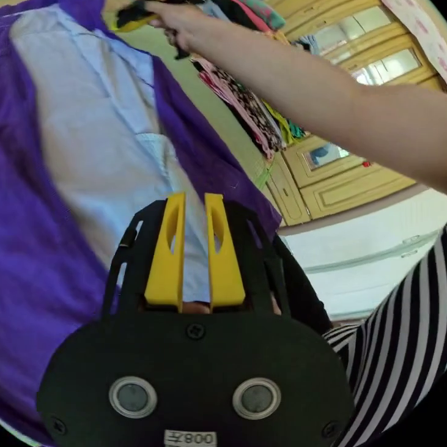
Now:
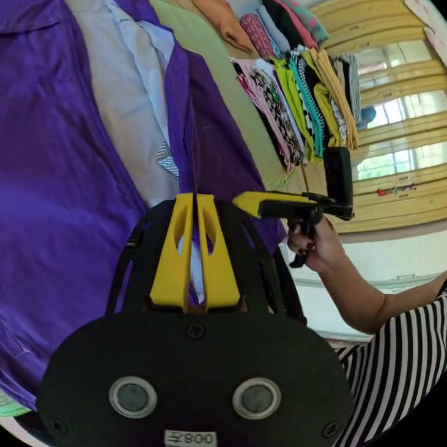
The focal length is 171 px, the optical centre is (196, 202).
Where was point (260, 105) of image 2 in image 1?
[226, 98]
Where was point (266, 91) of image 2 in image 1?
[231, 83]
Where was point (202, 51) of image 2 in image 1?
[160, 54]
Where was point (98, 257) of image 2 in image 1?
[70, 275]
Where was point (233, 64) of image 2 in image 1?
[193, 63]
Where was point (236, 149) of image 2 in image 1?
[208, 142]
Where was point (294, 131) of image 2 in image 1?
[266, 117]
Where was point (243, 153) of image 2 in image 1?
[217, 145]
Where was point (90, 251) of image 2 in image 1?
[61, 269]
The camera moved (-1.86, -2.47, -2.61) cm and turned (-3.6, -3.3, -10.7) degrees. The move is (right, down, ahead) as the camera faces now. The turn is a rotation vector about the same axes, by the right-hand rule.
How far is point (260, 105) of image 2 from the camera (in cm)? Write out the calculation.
Match in image 1: (226, 98)
Lens distortion: too large to triangulate
Estimated depth ≈ 54.8 cm
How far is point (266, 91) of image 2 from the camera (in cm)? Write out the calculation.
Match in image 1: (231, 83)
Lens distortion: too large to triangulate
Estimated depth ≈ 51.4 cm
